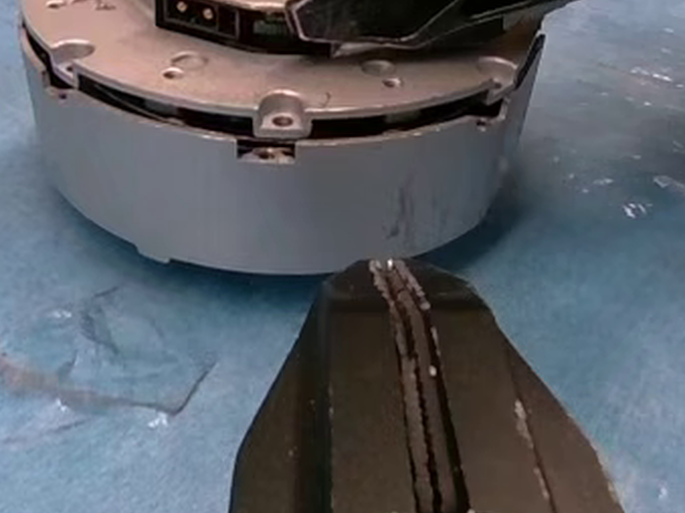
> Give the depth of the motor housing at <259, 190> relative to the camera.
0.117 meters
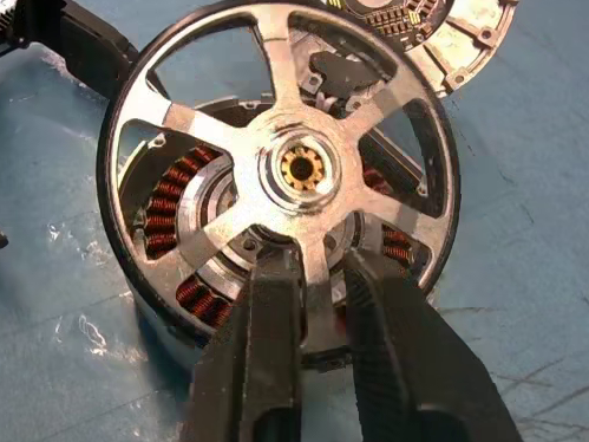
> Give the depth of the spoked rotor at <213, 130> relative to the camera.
0.102 meters
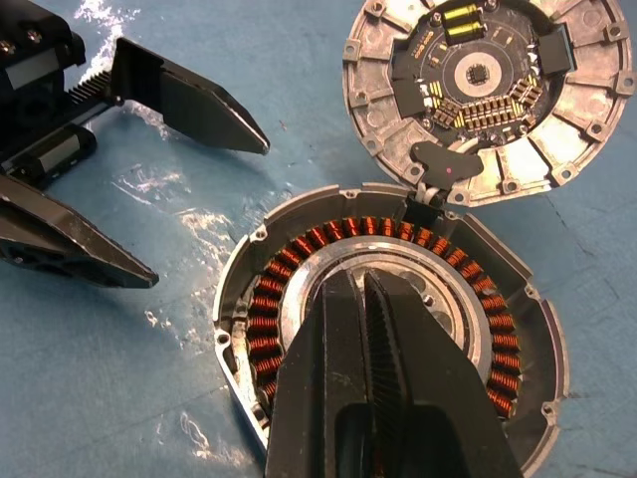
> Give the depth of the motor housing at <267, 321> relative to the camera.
0.115 meters
